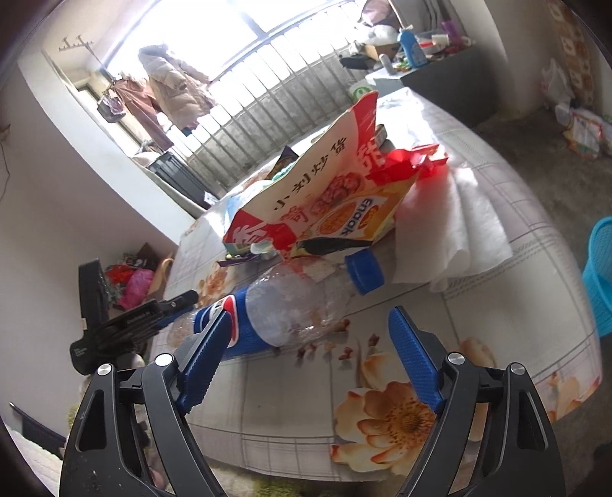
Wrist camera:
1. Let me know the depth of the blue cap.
6.5 inches or so.
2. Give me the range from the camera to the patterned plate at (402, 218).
I don't see any patterned plate in this image.
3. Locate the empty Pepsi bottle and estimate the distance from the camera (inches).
(291, 306), 6.9 inches
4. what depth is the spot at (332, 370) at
Looks like 6.7 inches.
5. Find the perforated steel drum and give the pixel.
The camera can't see the perforated steel drum from here.
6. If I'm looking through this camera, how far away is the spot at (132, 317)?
I'd estimate 6.6 inches.
